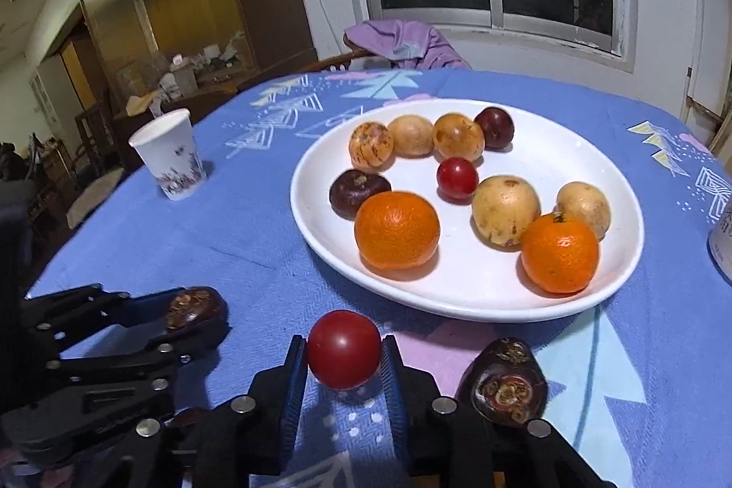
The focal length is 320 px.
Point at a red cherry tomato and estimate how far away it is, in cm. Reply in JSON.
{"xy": [343, 349], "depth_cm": 11.2}
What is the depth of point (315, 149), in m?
0.246
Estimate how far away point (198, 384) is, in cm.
16.5
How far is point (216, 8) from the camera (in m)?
0.843
